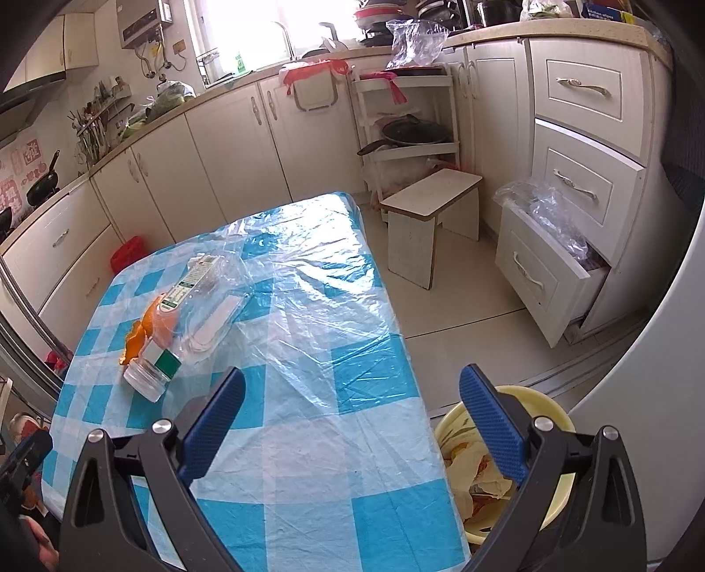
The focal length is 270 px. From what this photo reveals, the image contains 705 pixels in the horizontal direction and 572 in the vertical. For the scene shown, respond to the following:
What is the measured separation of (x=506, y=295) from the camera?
72.9 cm

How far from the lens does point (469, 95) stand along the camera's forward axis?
65.1 centimetres

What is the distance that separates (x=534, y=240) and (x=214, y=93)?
126.7cm

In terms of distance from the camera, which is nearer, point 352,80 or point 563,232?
point 563,232

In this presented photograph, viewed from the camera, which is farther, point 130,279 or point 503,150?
point 503,150

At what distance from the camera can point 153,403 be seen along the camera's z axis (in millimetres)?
188

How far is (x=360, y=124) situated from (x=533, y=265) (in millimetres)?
790

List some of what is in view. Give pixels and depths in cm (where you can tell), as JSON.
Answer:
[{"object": "open drawer", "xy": [542, 263], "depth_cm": 48.1}, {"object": "yellow bin", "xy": [548, 411]}, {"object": "white stool", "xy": [429, 216], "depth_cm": 64.5}, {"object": "bottle", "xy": [193, 299], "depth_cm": 20.7}]

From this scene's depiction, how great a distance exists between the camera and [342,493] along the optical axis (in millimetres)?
122

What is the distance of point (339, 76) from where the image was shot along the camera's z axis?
77.2 cm

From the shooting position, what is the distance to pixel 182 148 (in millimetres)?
934

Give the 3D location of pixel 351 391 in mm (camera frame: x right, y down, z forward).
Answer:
(-1, 64, 172)

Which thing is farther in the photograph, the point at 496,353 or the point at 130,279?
the point at 496,353

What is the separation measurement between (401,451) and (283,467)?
73 mm

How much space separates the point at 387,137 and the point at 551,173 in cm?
62.5

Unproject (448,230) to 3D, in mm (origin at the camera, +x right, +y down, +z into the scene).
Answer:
(379, -255, 1008)

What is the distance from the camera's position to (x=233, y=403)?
95 millimetres

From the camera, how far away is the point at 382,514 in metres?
0.11
